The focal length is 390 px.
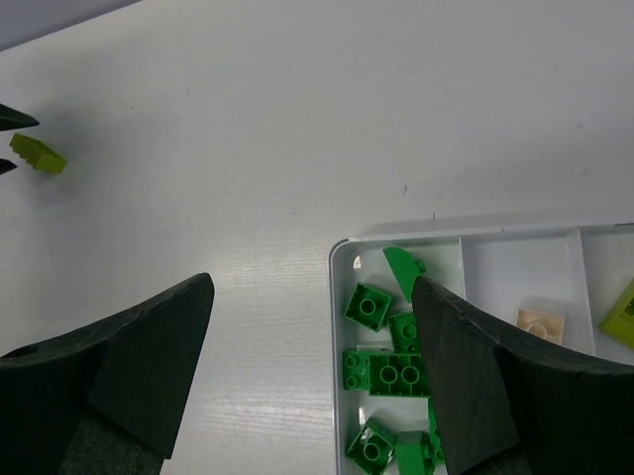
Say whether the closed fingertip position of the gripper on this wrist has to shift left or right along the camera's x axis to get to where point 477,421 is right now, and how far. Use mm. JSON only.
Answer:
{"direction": "right", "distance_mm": 38}

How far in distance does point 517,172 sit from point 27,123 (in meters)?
0.510

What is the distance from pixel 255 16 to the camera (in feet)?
1.406

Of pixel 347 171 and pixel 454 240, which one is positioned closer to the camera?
pixel 454 240

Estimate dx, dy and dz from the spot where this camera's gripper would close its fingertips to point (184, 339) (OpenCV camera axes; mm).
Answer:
(-38, 14, -28)

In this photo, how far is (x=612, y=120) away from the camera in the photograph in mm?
306

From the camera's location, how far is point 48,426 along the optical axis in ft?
0.209

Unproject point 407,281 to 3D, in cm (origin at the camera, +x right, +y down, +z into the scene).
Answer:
(6.4, 3.6, 30.4)

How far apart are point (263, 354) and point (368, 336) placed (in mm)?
105

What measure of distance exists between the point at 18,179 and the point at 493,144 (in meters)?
0.584

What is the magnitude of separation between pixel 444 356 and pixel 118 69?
53.4 centimetres

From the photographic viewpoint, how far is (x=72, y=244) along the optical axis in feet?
1.533

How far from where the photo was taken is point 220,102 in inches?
16.83

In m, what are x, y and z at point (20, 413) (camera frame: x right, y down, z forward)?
(-0.046, 0.027, 0.058)

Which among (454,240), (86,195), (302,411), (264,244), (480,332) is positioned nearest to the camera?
(480,332)

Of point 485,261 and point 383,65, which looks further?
point 383,65

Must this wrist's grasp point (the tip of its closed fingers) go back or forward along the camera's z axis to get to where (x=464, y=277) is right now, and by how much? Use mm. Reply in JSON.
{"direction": "forward", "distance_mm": 143}

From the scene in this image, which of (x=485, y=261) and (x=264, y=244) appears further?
(x=264, y=244)

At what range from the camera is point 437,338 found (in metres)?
0.113

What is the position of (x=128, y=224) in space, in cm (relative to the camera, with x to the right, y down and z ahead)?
(-22.6, -1.3, 44.4)

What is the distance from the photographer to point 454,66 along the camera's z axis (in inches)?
13.84

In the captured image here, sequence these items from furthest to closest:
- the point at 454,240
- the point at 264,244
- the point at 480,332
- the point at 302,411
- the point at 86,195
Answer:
the point at 86,195 → the point at 264,244 → the point at 302,411 → the point at 454,240 → the point at 480,332

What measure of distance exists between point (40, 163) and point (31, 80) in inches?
6.05

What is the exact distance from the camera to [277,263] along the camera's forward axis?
1.242 ft

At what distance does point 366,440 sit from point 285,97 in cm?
33.1

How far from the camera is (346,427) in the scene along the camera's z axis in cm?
31.5

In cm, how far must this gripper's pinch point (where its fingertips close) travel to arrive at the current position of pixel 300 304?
22.2
